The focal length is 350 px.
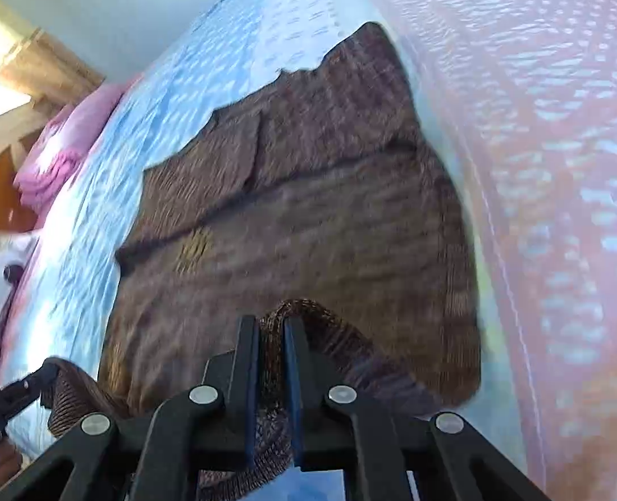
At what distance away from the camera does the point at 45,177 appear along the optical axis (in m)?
1.103

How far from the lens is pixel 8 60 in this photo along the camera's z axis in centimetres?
111.3

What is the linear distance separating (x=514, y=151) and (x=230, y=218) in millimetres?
253

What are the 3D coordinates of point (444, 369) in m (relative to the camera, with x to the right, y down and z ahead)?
(0.073, 0.063, 0.170)

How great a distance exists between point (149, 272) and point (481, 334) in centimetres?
34.5

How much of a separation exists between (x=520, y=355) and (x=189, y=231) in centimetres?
32.3

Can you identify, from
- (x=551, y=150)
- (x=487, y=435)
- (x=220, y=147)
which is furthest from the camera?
(x=220, y=147)

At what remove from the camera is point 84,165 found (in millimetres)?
987

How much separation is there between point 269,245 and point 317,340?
6.66 inches

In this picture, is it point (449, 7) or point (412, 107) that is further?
point (449, 7)

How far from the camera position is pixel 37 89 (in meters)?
1.267

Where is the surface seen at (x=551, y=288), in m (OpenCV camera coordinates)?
(0.132, 0.022, 0.155)

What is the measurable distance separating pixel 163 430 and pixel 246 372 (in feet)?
0.100

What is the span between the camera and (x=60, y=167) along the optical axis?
1.086 meters

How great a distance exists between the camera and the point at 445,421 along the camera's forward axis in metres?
0.074

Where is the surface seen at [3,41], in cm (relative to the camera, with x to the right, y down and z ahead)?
(-162.7, -114.3, 108.0)

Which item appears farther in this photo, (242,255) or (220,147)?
(220,147)

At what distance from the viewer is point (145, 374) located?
29.4 centimetres

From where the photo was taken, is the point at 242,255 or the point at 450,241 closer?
the point at 450,241

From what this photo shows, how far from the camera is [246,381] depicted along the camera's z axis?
0.289ft

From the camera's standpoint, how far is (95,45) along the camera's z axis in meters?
1.821

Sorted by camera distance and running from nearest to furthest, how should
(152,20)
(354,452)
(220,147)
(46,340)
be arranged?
(354,452)
(220,147)
(46,340)
(152,20)

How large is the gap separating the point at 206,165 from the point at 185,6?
2223mm
